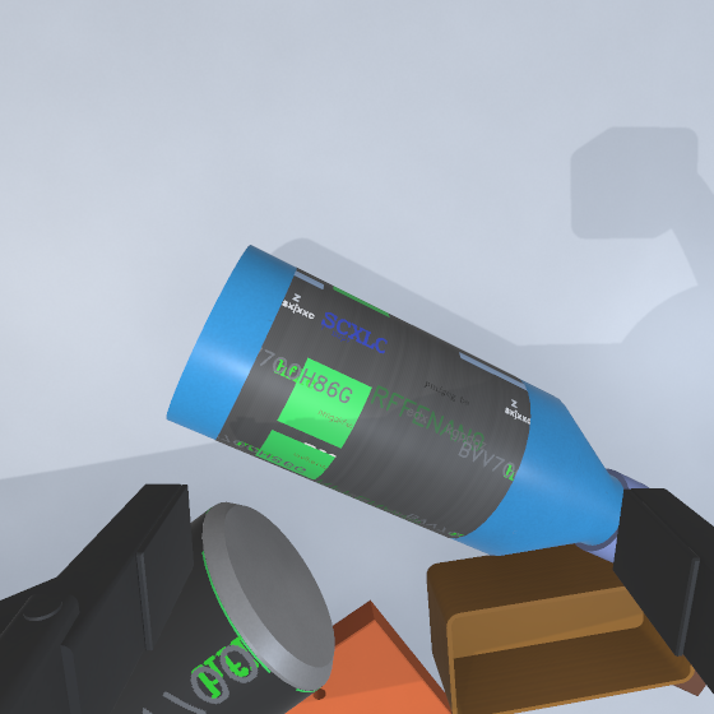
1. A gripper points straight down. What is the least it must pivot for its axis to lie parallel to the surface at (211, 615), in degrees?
approximately 57 deg
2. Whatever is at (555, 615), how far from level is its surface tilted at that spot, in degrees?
approximately 0 deg
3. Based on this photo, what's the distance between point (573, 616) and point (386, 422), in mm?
approximately 153 millimeters
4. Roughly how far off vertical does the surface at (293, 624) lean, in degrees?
approximately 0 deg
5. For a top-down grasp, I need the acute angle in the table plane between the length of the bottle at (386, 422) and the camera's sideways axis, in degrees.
approximately 27 deg
